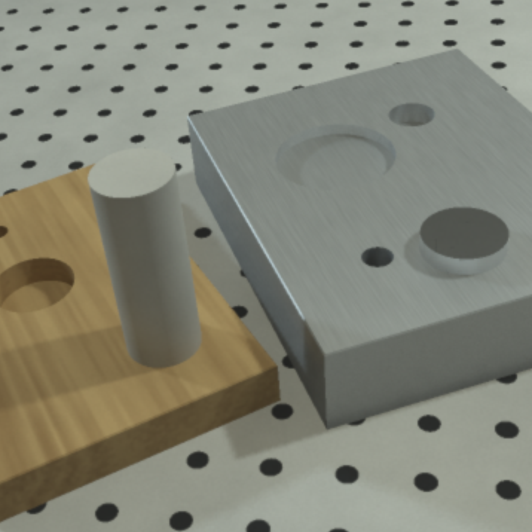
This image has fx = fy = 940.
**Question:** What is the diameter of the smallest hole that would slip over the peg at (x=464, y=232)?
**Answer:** ~2.7 cm.

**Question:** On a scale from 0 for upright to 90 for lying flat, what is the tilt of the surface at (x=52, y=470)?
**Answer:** ~1 degree.

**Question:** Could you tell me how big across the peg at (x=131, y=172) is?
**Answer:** ~2.5 cm.

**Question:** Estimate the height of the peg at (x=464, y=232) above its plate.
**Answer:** ~0.6 cm.

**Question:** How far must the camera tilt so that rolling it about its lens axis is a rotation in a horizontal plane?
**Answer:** ~51 degrees.

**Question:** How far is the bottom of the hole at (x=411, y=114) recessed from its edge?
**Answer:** ~0.8 cm.

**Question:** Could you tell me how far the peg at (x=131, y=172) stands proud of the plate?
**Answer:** ~6.6 cm.

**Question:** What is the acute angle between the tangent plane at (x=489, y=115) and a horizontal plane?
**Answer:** ~0 degrees.

